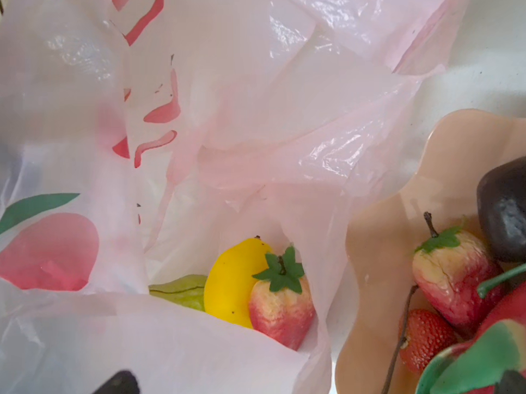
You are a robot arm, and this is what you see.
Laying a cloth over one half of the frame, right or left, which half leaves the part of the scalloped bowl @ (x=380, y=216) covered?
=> right
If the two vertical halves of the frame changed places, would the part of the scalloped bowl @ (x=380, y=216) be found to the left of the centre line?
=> yes
